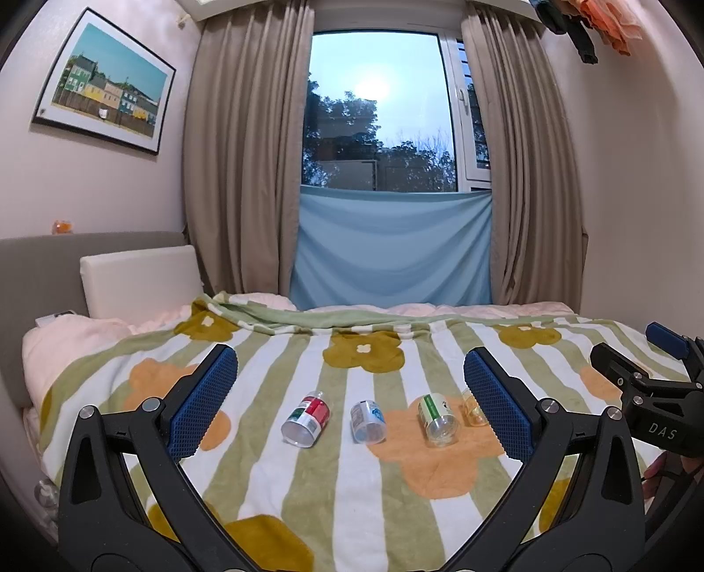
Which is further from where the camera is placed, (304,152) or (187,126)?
(304,152)

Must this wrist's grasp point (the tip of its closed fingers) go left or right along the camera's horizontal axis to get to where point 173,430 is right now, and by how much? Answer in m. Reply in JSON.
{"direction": "left", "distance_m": 0.050}

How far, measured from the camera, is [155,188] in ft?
2.69

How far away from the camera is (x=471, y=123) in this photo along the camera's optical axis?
3.517 ft

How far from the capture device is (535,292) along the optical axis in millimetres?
1130

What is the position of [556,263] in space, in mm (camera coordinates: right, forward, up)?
(1035, 1090, 50)

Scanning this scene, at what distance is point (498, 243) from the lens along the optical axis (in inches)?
43.37

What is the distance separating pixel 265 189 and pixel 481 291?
1074mm

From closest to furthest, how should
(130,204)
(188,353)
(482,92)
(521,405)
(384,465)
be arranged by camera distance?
(521,405) < (384,465) < (188,353) < (130,204) < (482,92)

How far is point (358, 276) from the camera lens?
1187mm

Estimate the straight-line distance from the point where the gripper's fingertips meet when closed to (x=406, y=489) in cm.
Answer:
33.1

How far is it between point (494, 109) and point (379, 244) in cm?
82.7

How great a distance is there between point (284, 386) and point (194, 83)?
44.00 inches

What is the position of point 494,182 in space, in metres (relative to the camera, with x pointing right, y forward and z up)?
(0.633, 1.039, 0.401)

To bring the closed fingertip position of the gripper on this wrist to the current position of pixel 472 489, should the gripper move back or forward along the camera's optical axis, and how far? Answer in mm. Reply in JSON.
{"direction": "forward", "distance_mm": 142}

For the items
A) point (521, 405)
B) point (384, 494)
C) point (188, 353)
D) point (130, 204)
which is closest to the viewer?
point (521, 405)

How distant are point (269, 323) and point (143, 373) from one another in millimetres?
455

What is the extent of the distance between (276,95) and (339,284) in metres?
0.81

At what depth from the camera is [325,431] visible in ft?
1.43

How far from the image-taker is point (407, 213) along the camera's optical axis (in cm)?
117.4

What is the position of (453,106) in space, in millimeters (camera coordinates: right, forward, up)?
(491, 1058, 796)

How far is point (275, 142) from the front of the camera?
34.46 inches

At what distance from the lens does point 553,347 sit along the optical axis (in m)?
0.60

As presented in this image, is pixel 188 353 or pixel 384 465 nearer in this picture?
pixel 384 465

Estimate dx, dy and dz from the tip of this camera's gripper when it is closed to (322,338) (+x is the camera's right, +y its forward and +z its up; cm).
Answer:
(-8.8, 69.4, -16.4)

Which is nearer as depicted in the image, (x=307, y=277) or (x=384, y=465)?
(x=384, y=465)

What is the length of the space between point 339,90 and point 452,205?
0.75 metres
